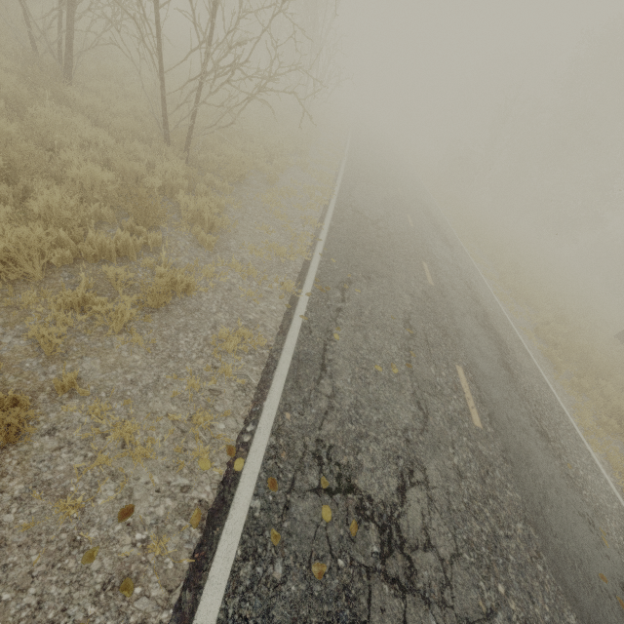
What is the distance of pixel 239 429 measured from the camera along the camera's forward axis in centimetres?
372

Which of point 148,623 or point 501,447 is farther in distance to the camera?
point 501,447

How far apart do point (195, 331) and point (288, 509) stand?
2614 mm

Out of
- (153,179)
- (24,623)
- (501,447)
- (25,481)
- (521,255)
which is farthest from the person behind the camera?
(521,255)

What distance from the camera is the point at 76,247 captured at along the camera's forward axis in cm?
444

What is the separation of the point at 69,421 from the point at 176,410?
0.98 m

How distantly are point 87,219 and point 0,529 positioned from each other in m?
4.19

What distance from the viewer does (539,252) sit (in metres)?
28.1

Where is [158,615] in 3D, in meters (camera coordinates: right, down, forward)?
(-1.17, 2.32, 2.38)

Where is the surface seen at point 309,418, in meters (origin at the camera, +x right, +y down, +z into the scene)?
(-0.03, 1.40, 4.11)

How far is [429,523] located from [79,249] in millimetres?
6029

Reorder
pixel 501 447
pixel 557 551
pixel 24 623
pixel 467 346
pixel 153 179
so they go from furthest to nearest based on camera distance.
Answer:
1. pixel 467 346
2. pixel 153 179
3. pixel 501 447
4. pixel 557 551
5. pixel 24 623

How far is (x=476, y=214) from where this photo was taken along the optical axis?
25.1 meters

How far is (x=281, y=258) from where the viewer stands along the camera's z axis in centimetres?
708

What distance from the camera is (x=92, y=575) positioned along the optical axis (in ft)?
7.88

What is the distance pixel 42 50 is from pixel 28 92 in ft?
14.5

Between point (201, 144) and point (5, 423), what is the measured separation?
9.02 metres

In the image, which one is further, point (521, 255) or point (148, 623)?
point (521, 255)

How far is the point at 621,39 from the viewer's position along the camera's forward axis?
80.5 ft

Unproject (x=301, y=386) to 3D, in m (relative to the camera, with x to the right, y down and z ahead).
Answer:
(-0.15, 1.06, 4.45)

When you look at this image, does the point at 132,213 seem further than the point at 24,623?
Yes

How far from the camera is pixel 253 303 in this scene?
555 centimetres

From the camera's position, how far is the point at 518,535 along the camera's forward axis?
418cm
